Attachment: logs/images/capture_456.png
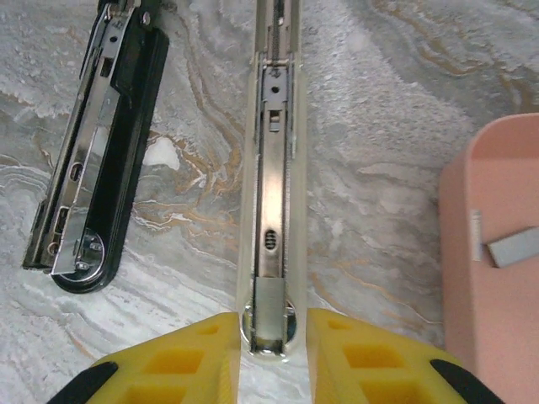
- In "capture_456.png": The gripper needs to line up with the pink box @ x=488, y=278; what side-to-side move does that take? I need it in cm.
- Right 10.7 centimetres
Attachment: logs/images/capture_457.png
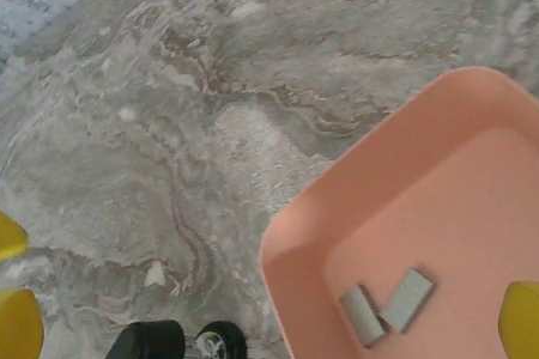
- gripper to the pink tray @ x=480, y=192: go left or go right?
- Right
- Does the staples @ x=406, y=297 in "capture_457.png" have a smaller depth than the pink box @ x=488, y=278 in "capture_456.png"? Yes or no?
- No
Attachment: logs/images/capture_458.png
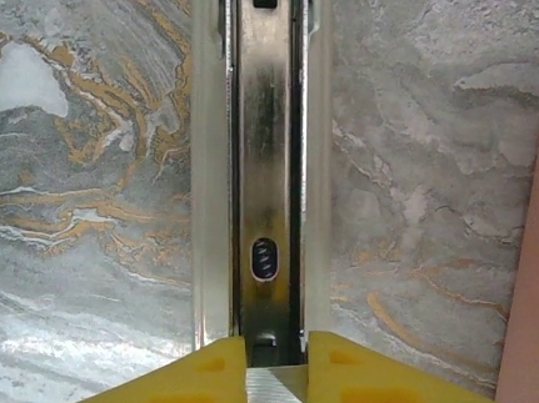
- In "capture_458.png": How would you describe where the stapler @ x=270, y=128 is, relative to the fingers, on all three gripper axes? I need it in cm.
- Left 0.1 centimetres, up 4.1 centimetres, forward 1.9 centimetres
